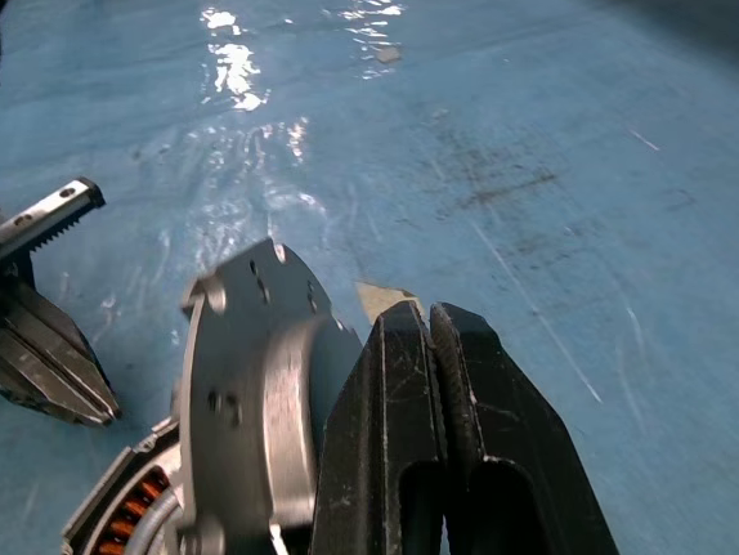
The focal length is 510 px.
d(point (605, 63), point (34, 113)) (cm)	44.9
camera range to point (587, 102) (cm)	32.7
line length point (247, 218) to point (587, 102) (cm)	22.8
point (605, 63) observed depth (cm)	35.6
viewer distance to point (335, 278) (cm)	24.7
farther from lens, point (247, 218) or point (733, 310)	point (247, 218)
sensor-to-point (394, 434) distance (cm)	6.4
